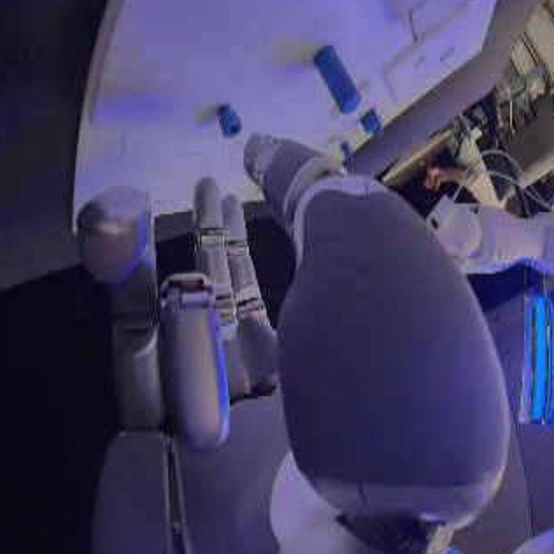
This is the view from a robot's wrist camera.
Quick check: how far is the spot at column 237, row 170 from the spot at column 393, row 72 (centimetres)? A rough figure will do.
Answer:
Straight line: 19 centimetres.
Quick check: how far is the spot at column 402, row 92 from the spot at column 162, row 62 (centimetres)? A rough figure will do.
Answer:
Straight line: 29 centimetres.
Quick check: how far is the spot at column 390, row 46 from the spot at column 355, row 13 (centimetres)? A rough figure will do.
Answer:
Straight line: 7 centimetres.
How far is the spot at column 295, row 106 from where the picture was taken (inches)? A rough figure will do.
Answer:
7 inches from the camera.
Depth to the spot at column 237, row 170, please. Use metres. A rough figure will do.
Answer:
0.23 metres or so.
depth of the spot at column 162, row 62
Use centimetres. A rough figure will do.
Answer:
About 9 centimetres.
